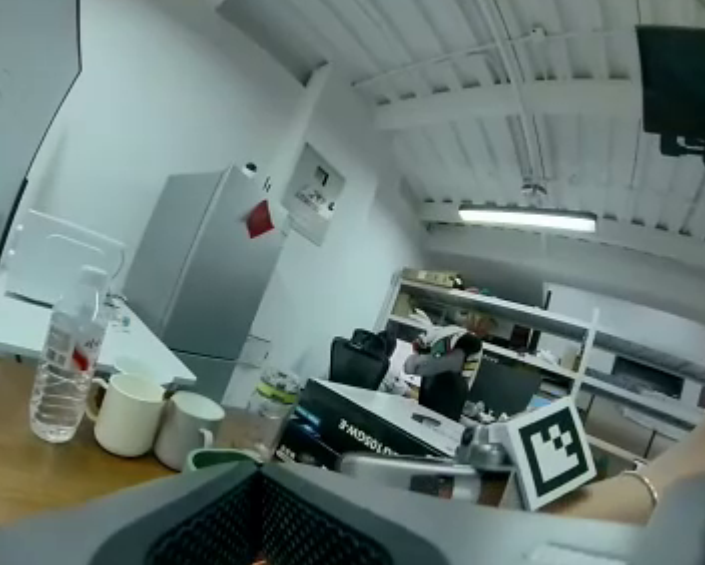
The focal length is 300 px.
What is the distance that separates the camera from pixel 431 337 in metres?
1.590

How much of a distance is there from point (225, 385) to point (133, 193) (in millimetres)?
1180

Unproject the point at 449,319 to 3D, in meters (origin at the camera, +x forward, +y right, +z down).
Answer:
(3.637, 1.138, 0.411)

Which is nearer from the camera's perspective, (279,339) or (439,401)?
(439,401)

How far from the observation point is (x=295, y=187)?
2.065 metres

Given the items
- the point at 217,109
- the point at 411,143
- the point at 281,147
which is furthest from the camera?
the point at 411,143

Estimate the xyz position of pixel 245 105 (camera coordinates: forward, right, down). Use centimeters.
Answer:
(184.9, -64.7, -123.1)

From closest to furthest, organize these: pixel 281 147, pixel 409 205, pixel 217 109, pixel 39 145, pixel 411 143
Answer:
1. pixel 39 145
2. pixel 217 109
3. pixel 281 147
4. pixel 411 143
5. pixel 409 205

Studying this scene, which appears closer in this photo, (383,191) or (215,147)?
(215,147)

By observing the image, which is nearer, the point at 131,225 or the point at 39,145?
the point at 39,145

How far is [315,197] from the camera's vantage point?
224.9 cm

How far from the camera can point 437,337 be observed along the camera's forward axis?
1.554 meters

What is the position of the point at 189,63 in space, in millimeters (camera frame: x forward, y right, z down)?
(1500, -886, -1411)

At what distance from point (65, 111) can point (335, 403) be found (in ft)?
6.049

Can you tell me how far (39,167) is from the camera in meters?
0.933

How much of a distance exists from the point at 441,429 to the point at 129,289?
4.834ft

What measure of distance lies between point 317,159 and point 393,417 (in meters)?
2.079

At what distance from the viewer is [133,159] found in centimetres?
131.9

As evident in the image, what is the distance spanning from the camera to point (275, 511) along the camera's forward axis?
8.2cm

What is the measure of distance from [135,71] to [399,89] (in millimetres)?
2100

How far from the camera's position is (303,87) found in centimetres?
225.3

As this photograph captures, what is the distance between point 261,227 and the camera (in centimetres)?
139.4

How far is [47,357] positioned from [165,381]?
19.4cm
